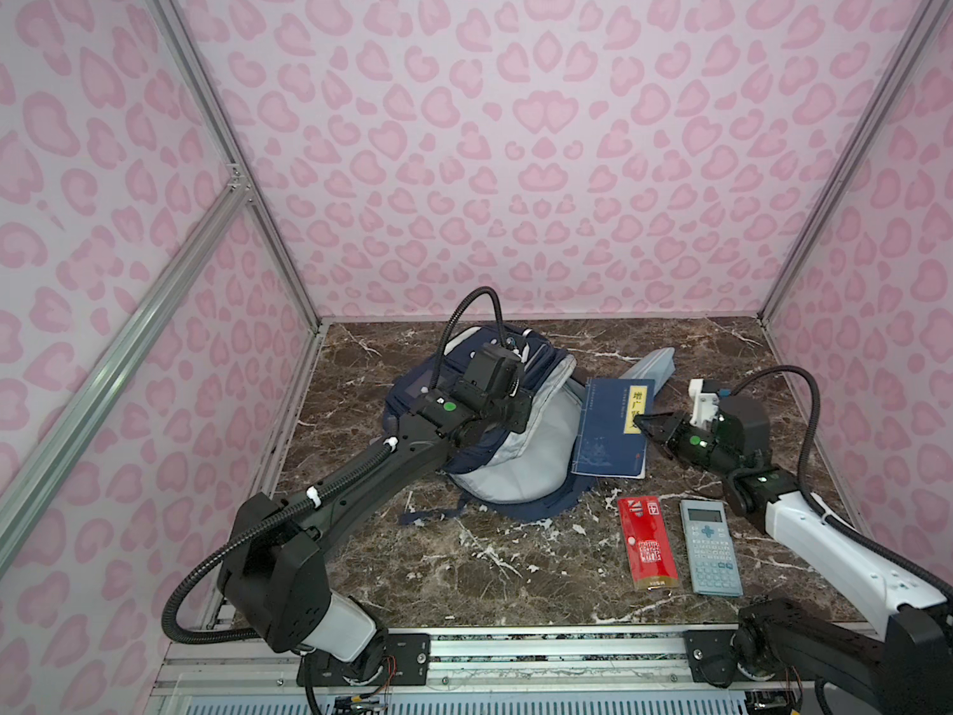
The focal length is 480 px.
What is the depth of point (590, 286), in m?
1.202
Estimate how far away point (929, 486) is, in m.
0.806
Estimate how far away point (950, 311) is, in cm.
76.4
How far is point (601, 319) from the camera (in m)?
1.232
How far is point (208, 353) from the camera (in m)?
0.878
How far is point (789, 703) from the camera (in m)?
0.732
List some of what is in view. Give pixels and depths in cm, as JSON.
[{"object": "aluminium diagonal frame bar", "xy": [70, 420], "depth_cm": 57.7}]
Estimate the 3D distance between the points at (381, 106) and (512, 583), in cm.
88.9
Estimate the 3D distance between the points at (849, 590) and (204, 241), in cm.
102.5
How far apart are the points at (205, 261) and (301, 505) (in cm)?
57.2
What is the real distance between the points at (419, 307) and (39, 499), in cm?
83.0
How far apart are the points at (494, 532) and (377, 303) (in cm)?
66.3
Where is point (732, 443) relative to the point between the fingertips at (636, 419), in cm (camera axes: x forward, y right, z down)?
-17.6, 9.0, 1.1
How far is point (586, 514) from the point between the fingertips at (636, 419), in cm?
21.4
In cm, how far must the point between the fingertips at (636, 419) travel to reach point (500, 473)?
28.4
